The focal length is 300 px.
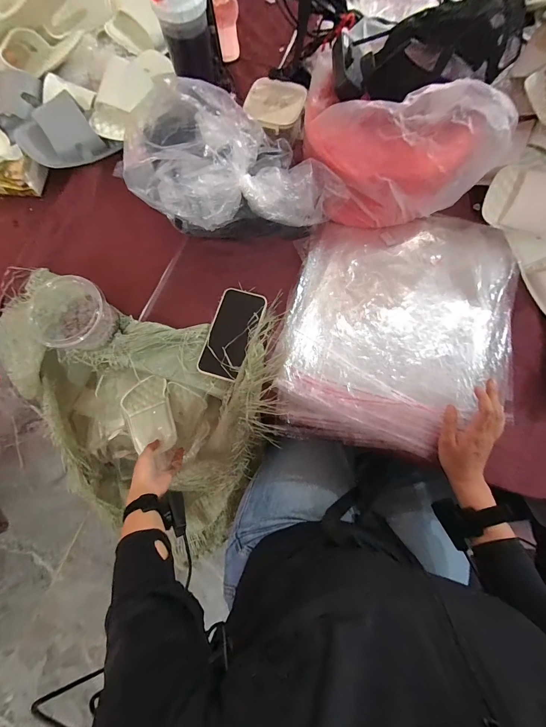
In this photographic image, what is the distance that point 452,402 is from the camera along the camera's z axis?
0.47 meters

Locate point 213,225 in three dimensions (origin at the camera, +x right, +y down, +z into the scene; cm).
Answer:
(-9.7, -22.7, 48.7)

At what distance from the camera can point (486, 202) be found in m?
0.53

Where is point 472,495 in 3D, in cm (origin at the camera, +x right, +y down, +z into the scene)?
(28.4, 18.8, 42.0)

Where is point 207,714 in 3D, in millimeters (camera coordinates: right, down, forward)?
(-36, 190, 160)

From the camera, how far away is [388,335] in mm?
501

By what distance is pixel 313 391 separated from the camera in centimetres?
47.9

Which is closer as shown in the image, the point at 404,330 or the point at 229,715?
the point at 229,715

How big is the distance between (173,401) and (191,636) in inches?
17.88

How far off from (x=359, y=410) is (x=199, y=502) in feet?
1.42

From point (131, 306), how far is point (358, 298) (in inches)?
15.86

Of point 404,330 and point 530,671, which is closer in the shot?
point 530,671

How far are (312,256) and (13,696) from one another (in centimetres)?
146.1

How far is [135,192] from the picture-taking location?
45.2 centimetres

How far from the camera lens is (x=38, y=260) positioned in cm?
55.0

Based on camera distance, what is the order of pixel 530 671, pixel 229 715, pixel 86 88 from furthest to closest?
1. pixel 86 88
2. pixel 530 671
3. pixel 229 715

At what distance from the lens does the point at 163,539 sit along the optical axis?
1.370ft

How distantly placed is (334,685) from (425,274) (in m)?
0.55

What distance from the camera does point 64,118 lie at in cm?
53.9

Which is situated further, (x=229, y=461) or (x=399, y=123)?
(x=229, y=461)

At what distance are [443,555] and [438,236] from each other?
555 millimetres

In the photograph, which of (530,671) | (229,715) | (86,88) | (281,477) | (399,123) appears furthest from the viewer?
(86,88)

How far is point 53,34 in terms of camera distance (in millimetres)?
623
